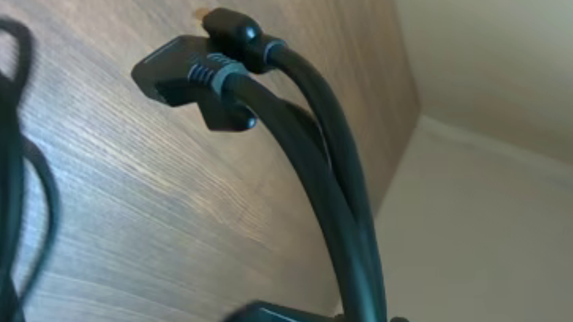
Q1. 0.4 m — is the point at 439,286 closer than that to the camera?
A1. no

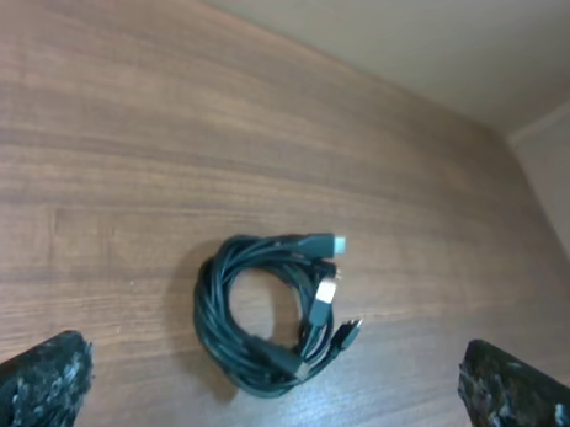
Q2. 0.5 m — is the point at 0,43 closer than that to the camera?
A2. yes

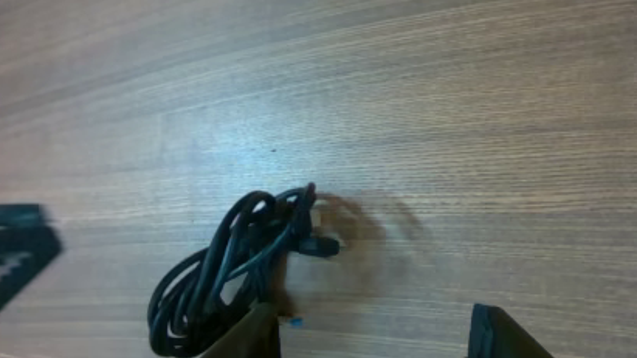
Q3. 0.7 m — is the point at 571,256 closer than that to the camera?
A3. yes

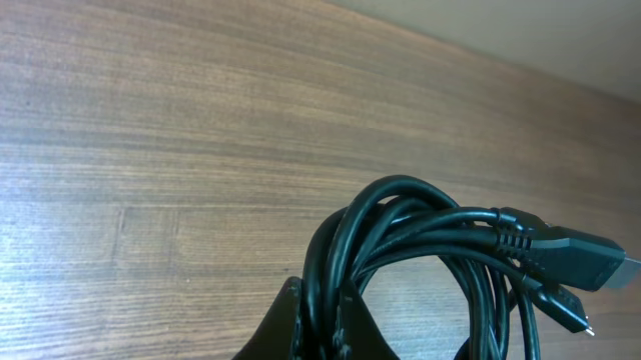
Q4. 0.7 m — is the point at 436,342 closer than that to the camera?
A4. yes

